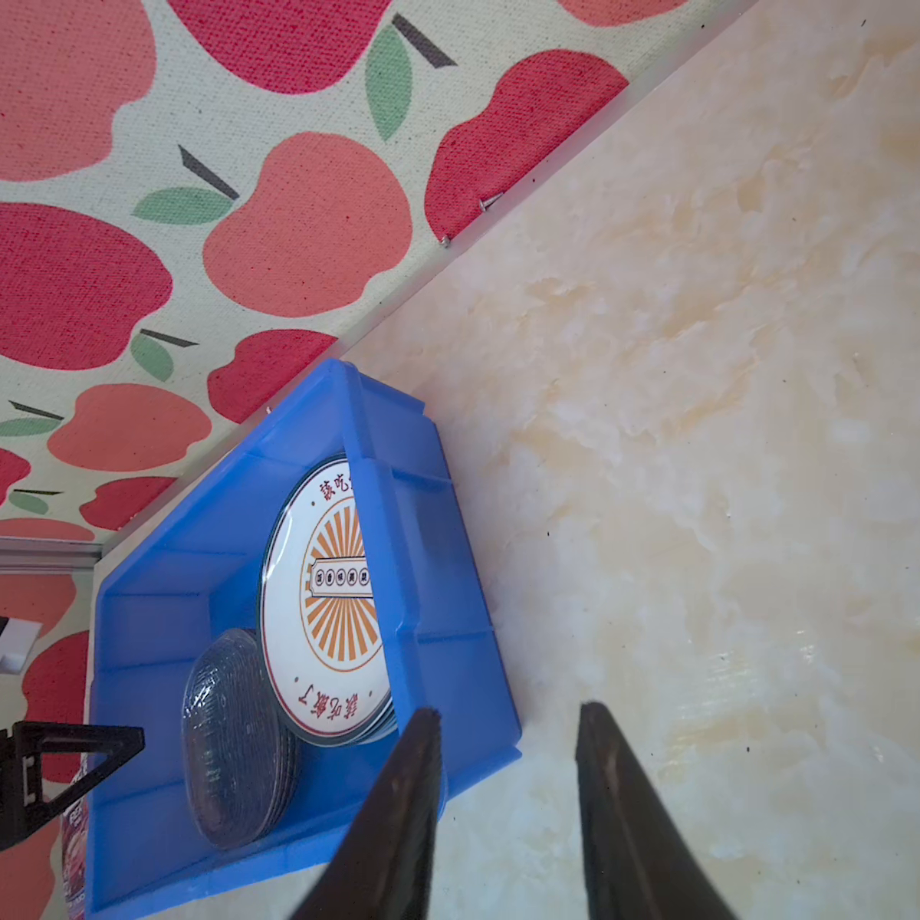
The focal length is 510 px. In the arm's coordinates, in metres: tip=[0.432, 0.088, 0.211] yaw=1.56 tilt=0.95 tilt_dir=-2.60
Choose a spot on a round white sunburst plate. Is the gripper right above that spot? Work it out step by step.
Round white sunburst plate: pixel (317, 602)
Spot straight below the gripper: (742, 652)
Error right in the picture ≈ -0.284 m
Error up in the picture ≈ 0.025 m
Picture right, in the arm's axes = (cos(yaw), sin(yaw)) = (cos(1.56), sin(1.56)) = (0.011, 1.000)
Picture up, in the arm's axes = (-sin(yaw), cos(yaw)) = (-1.000, 0.011)
Move = error right × picture right + error up × picture up = -0.284 × (0.011, 1.000) + 0.025 × (-1.000, 0.011) = (-0.028, -0.284) m
Target = tip + move = (0.432, 0.088) + (-0.028, -0.284) = (0.404, -0.196) m
Distance to move = √((-0.028)² + (-0.284)²) = 0.285 m
Lined up (within 0.02 m)? 0.285 ≥ 0.02, so no
